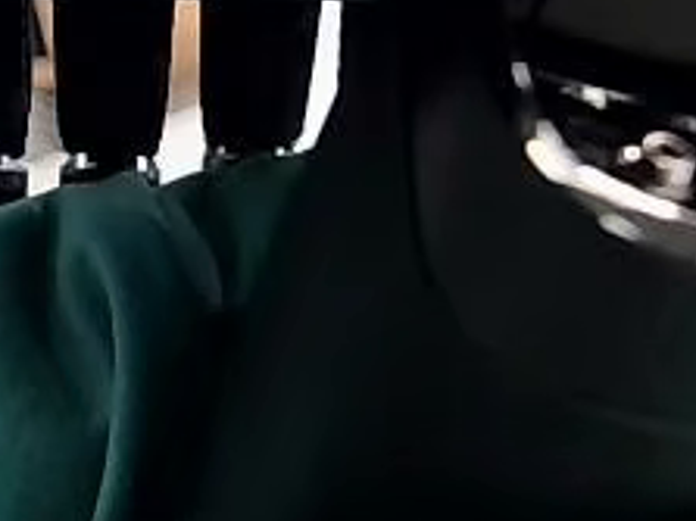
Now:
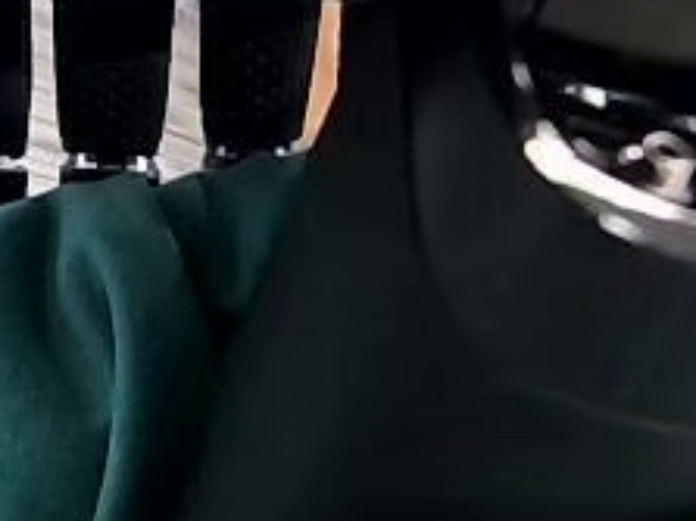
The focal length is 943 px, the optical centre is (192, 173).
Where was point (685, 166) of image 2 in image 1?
on the gripper
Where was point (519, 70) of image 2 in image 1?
on the gripper
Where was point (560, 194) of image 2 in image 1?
on the gripper
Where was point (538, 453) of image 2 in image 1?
on the gripper
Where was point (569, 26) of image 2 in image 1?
on the gripper
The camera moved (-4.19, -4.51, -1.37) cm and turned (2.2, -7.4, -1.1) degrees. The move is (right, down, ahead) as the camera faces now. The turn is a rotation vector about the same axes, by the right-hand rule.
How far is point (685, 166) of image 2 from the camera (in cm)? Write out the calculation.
Match in image 1: it moves with the camera, so can't triangulate
Depth ≈ 6.7 cm
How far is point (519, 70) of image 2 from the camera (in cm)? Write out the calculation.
Match in image 1: it moves with the camera, so can't triangulate
Depth ≈ 6.6 cm
